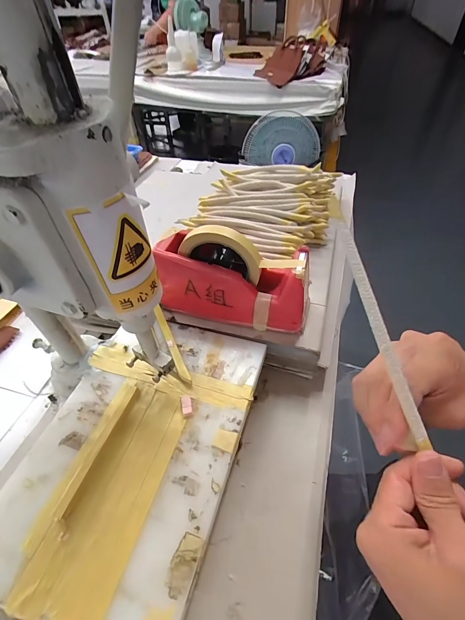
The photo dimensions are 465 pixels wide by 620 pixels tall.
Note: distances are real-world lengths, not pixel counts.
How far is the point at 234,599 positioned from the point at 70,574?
0.145 metres

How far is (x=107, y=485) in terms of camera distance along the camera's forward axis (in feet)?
0.933

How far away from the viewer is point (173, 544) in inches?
10.17

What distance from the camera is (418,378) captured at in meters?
0.224

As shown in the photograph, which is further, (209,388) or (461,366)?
(209,388)

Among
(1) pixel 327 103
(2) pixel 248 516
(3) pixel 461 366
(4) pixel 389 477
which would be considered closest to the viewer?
(4) pixel 389 477

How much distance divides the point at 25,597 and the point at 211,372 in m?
0.239

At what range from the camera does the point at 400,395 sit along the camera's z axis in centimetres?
21.7

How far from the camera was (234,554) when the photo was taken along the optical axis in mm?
300

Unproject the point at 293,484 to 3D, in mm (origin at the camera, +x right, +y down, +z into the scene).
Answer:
(68, 193, 339)

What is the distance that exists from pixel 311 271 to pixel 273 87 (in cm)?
157.6

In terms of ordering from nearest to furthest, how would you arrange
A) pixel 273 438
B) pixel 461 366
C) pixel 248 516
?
1. pixel 461 366
2. pixel 248 516
3. pixel 273 438

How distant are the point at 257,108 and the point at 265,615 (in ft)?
6.192

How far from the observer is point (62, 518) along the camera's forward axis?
26.8 centimetres

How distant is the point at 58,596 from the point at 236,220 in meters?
0.473

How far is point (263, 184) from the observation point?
540 mm

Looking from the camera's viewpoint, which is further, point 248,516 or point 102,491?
point 248,516

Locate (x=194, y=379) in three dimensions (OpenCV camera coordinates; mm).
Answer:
(-45, 82, 361)

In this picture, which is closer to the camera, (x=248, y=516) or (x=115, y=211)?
(x=115, y=211)

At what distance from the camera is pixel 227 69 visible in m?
1.666

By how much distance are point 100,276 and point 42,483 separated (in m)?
0.226

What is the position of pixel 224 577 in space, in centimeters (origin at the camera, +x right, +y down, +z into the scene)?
(-0.7, 25.2, 28.8)

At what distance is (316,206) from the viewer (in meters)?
0.508
